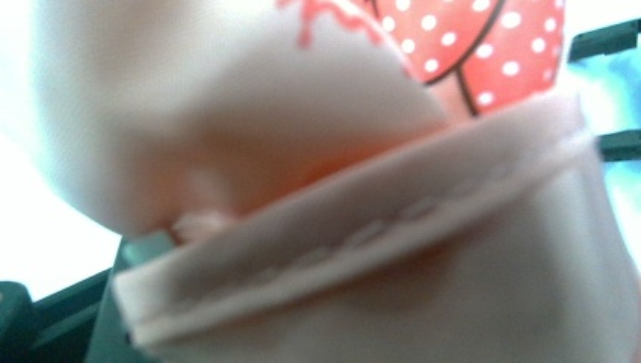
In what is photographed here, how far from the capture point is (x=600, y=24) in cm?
23.7

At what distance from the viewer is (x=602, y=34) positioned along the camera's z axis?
0.756 feet

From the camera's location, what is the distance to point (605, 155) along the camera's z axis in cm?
21.5

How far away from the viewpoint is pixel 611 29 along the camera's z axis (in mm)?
226

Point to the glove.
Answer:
(363, 227)

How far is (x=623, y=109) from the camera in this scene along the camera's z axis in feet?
0.803

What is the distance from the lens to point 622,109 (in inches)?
9.65

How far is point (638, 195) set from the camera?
0.753ft

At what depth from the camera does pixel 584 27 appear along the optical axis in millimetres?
243
